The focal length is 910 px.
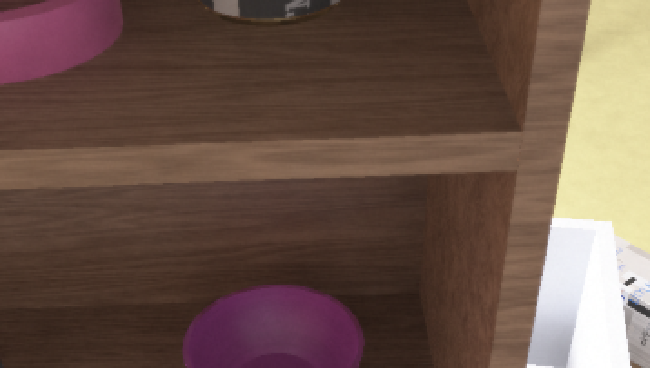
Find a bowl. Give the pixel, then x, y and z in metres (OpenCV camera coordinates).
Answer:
(273, 352), at (-0.031, 0.102, 0.539)

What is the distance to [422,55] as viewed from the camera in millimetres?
363

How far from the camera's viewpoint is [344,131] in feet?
1.030

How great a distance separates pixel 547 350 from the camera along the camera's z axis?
2.788 ft

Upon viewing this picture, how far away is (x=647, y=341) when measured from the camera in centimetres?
84.9

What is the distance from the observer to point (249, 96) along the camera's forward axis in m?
0.336
